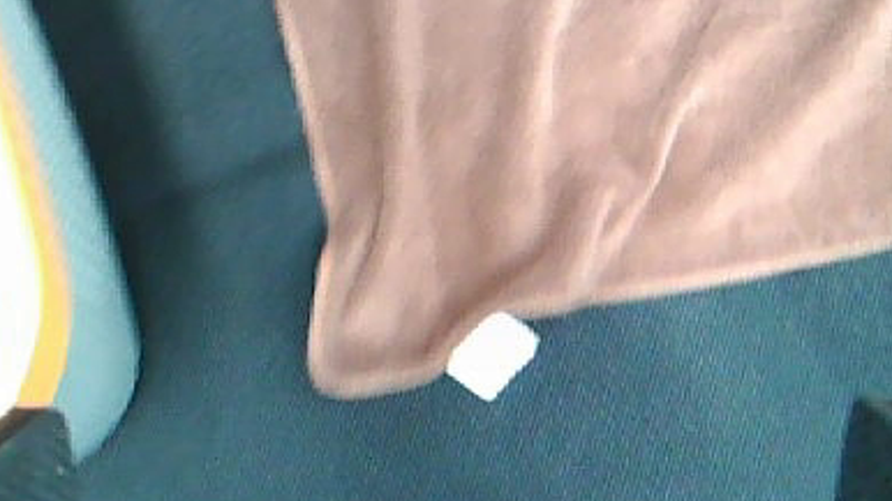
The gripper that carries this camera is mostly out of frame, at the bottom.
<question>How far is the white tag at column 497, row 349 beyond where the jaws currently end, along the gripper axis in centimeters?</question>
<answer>The white tag at column 497, row 349 is 30 centimeters ahead.</answer>
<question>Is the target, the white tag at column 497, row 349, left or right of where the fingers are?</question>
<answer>I'd say right.</answer>
